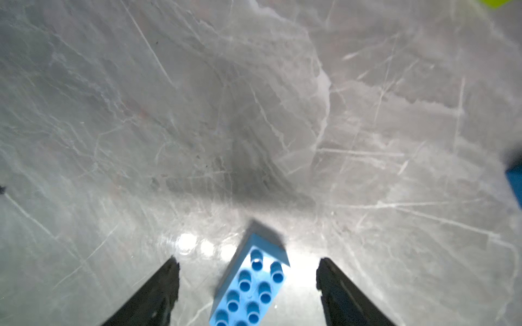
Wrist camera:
Give the lateral move that would center the gripper on the long light-blue brick located at (248, 294).
Answer:
3 millimeters to the left, roughly.
please estimate depth for the long light-blue brick located at (248, 294)
Answer:
That's 126 millimeters.
